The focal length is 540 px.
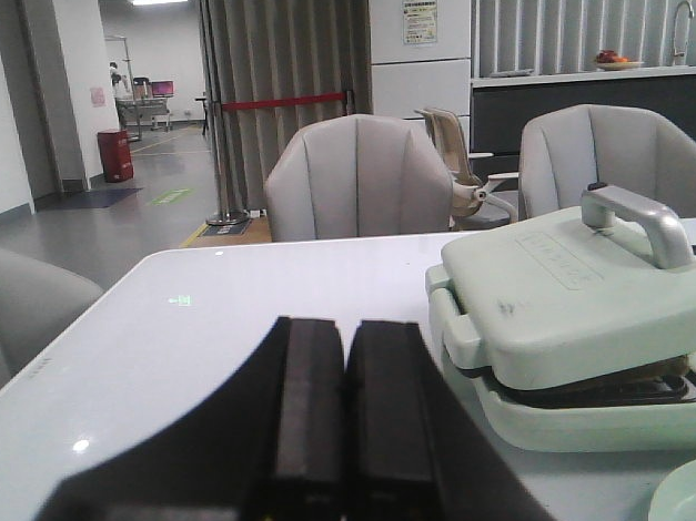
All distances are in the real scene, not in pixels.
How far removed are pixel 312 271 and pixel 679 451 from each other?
0.52 metres

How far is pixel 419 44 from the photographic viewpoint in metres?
3.02

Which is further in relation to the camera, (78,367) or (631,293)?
(78,367)

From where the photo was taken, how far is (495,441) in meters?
0.42

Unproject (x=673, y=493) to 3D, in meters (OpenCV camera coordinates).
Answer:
(0.199, 0.143, 0.342)

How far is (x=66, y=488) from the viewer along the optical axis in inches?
2.50

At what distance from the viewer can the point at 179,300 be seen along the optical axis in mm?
721

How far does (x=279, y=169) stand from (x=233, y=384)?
1353 millimetres

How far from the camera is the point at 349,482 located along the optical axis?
0.244ft

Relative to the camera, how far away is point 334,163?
4.808ft

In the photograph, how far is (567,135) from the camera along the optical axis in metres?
1.35

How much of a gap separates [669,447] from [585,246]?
158mm

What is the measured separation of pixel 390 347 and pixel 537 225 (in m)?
0.46

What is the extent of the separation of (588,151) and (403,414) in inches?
56.88

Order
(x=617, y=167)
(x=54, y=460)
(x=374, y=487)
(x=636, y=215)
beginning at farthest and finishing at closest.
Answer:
(x=617, y=167) > (x=54, y=460) > (x=636, y=215) > (x=374, y=487)

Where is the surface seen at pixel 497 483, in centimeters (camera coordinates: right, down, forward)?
(1.9, 2.9, 7.2)

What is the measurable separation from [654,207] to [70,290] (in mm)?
688

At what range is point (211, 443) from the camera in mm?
74

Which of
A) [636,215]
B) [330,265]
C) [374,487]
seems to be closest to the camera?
[374,487]

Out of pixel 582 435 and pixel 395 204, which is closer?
pixel 582 435

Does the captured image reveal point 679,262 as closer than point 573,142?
Yes

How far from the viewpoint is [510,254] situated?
48.3 centimetres

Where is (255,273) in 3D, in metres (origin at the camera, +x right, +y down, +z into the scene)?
(-0.136, 0.019, 0.807)
